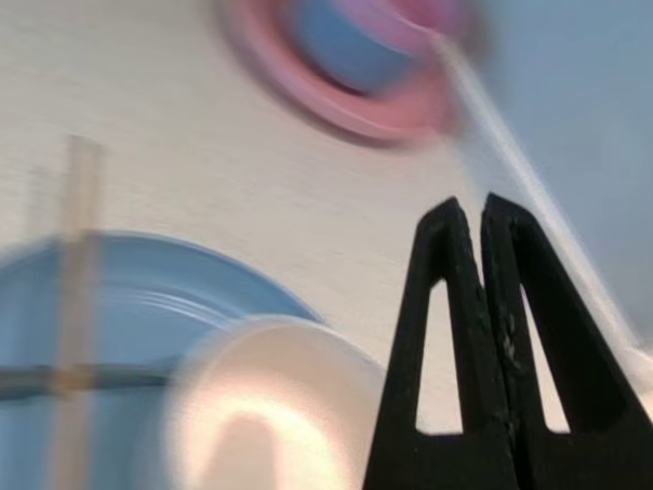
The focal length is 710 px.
is the single pale stick at (70, 354) further away than 42 cm from cam
A: Yes B: No
=> B
How far does the single pale stick at (70, 354) sit from the point at (290, 358)?
A: 13.4 cm B: 21.3 cm C: 8.5 cm
=> C
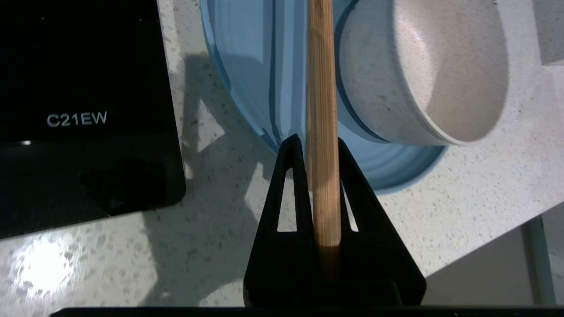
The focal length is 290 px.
is the light-blue plate at (246, 53) further away than 23 cm from cam
A: No B: Yes
=> A
How far does the light-blue plate at (246, 53) sit from the cream-white bowl at (423, 66)?
A: 7.7 cm B: 13.9 cm
=> B
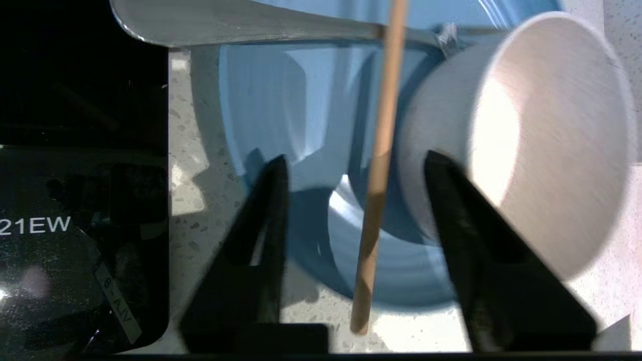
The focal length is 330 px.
is the point at (50, 106) further away than 20 cm from cam
A: Yes B: No
=> B
How far does the speckled desk at (185, 151) sit from the point at (394, 323)?
A: 13.7 cm B: 40.3 cm C: 19.6 cm D: 28.1 cm
=> A
